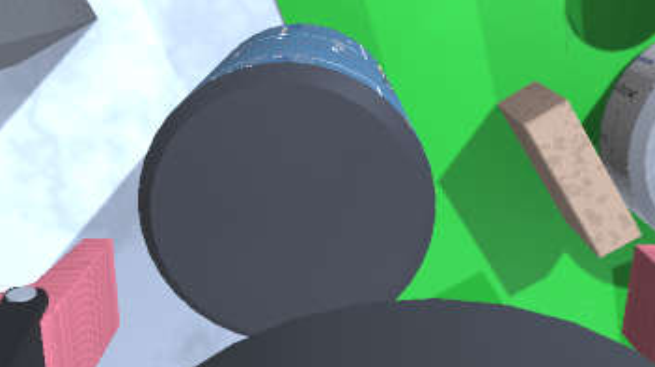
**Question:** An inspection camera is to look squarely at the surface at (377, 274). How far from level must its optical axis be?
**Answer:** 90°

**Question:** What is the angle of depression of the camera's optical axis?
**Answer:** 72°

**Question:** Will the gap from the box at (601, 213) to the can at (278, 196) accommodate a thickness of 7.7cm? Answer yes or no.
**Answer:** no

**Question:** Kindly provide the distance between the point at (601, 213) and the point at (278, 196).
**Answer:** 13.3cm

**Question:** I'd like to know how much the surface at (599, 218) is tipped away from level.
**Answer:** 0°

